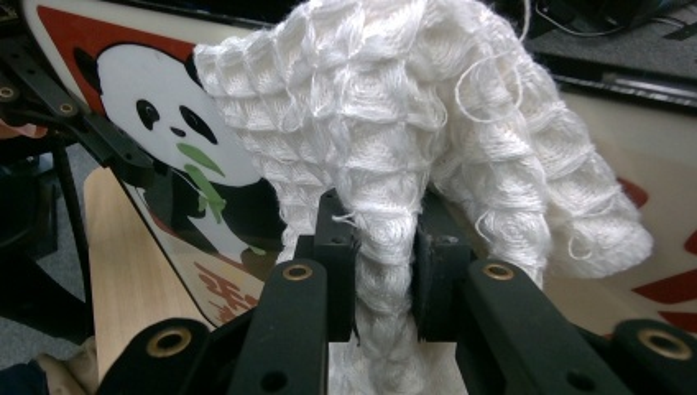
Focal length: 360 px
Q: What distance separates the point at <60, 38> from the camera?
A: about 14.9 cm
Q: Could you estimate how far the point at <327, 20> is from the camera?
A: about 7.2 cm
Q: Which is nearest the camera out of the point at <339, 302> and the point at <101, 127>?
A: the point at <339, 302>
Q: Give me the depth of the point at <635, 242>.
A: about 7.4 cm
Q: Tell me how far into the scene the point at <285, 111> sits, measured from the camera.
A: about 8.9 cm
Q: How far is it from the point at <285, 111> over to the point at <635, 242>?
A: about 8.4 cm
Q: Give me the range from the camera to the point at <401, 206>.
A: about 8.1 cm
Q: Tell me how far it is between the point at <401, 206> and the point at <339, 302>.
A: about 2.5 cm
